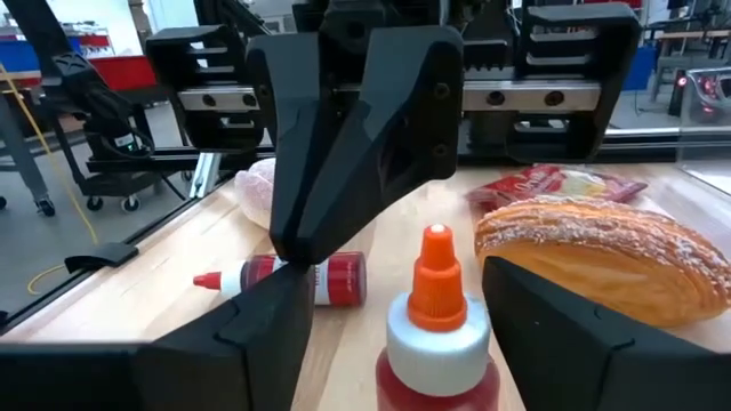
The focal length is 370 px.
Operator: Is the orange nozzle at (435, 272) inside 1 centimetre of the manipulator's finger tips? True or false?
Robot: false
